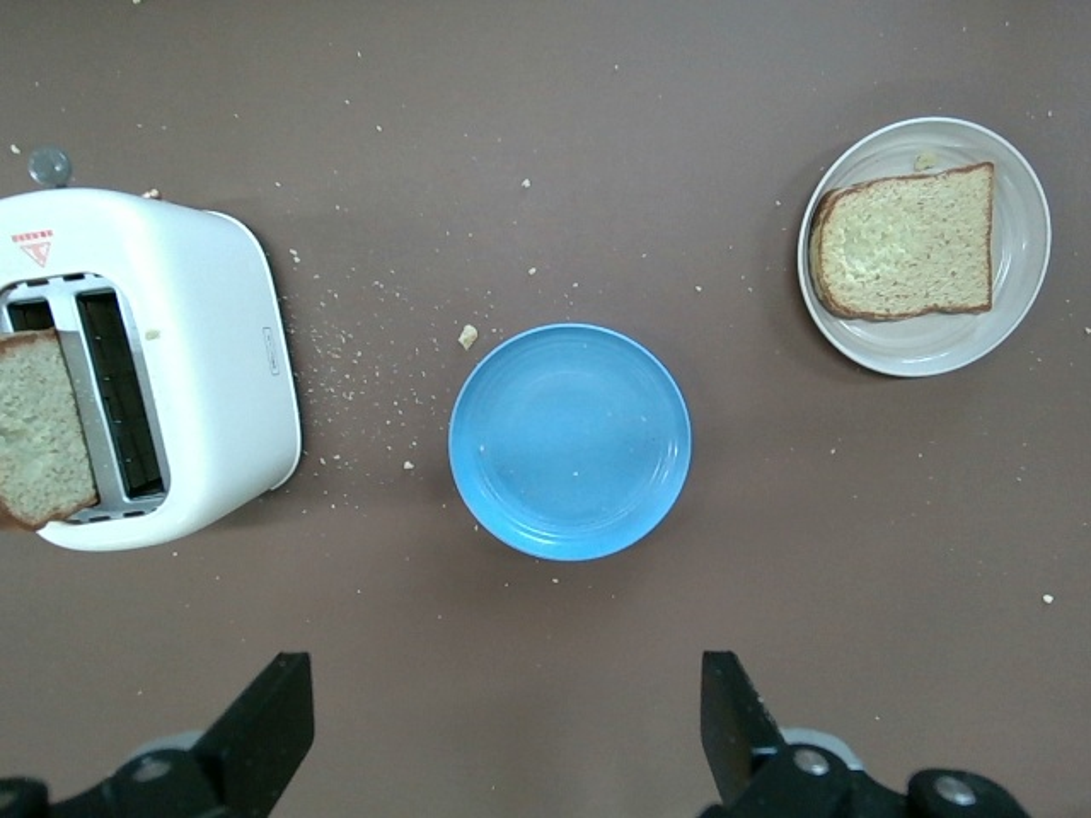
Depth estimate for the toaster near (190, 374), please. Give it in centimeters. roughly 40.1 cm
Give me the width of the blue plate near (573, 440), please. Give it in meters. roughly 0.198 m
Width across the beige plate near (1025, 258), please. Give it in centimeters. roughly 20.0 cm
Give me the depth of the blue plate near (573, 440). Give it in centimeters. roughly 55.7 cm
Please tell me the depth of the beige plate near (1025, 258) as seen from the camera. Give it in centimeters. roughly 51.7 cm
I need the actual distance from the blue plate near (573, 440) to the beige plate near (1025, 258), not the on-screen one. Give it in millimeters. roughly 386 mm
